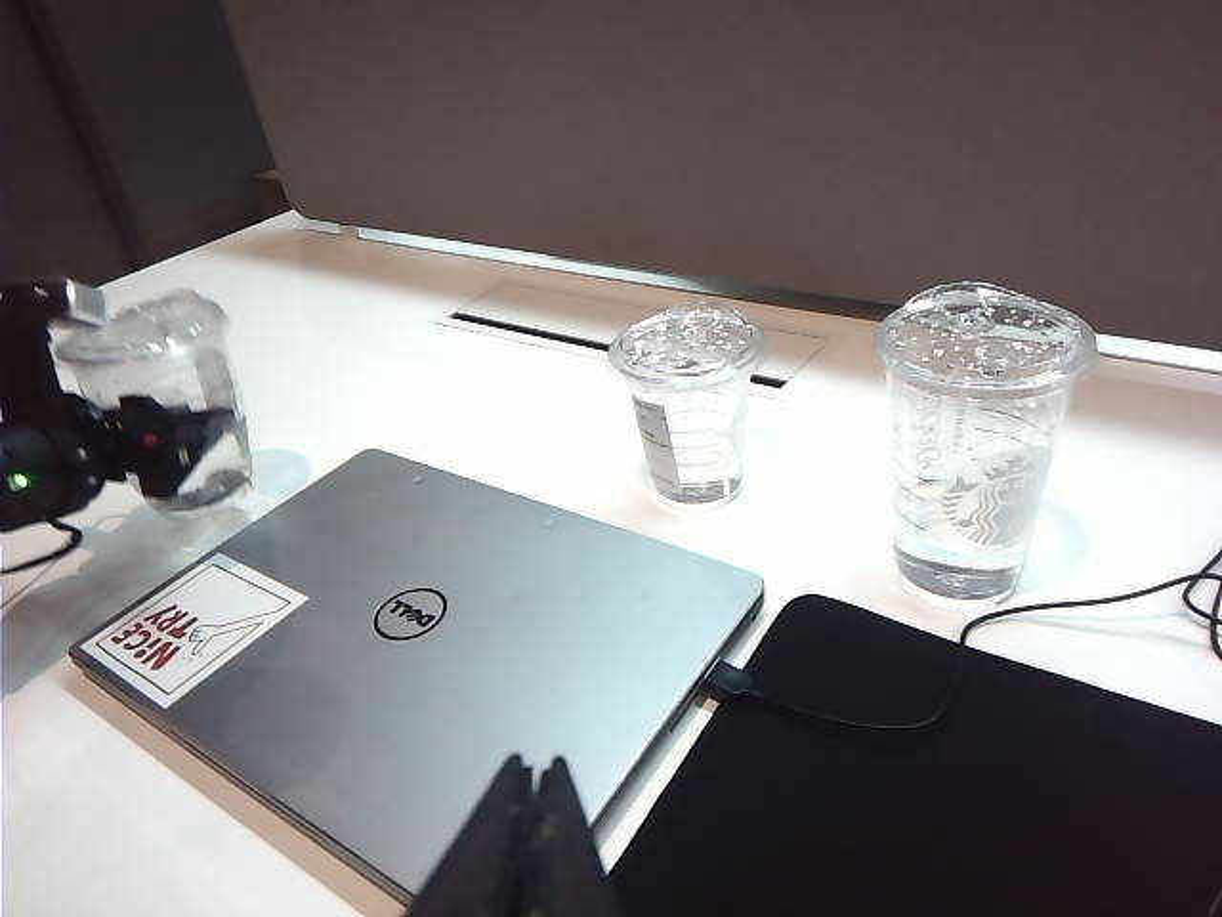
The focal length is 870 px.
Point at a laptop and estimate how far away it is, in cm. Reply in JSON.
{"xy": [442, 640], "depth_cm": 45.8}
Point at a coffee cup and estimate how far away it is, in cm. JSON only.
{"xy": [163, 392], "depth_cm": 52.0}
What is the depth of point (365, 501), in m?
0.576
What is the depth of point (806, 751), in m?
0.391
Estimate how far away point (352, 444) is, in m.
0.683
